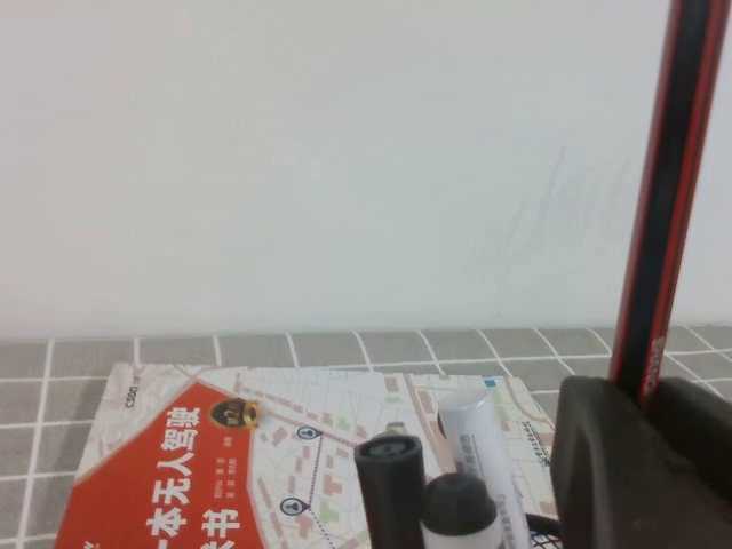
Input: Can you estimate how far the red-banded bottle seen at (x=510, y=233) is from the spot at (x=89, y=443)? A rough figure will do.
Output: Not in view.
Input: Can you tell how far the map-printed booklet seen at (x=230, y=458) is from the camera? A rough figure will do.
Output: 349 mm.
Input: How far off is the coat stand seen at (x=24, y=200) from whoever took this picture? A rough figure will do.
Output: Not found.
